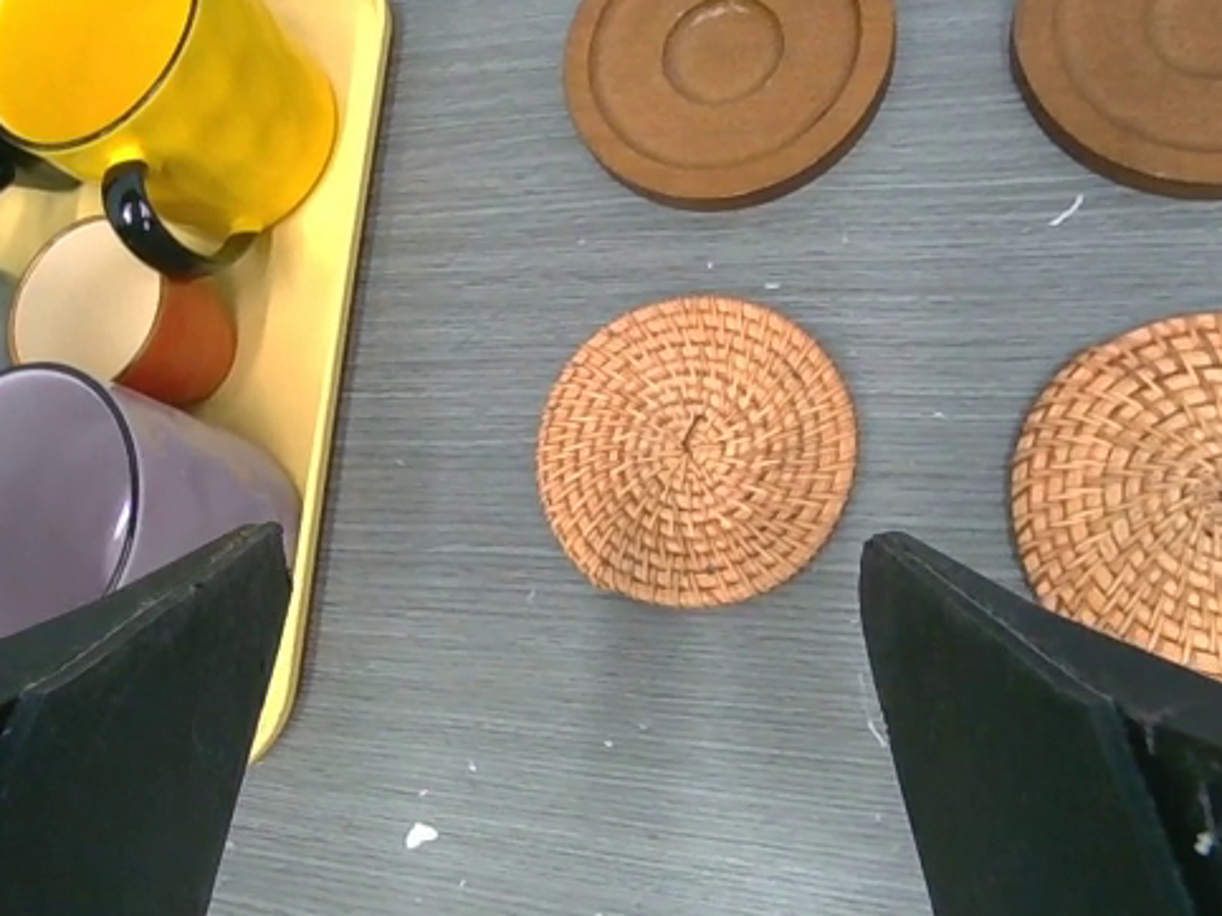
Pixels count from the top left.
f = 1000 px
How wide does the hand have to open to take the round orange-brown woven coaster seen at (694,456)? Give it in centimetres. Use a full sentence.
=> Edge to edge, the round orange-brown woven coaster seen at (694,456) spans 9.8 centimetres.
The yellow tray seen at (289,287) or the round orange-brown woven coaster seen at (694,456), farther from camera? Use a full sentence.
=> In this photo, of the yellow tray seen at (289,287) and the round orange-brown woven coaster seen at (694,456), the more distant one is the yellow tray.
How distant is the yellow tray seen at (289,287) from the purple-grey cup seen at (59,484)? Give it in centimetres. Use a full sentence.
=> The actual distance between the purple-grey cup seen at (59,484) and the yellow tray seen at (289,287) is close to 10.3 centimetres.
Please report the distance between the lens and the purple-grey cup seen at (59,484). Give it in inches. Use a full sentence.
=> The distance between the lens and the purple-grey cup seen at (59,484) is 12.7 inches.
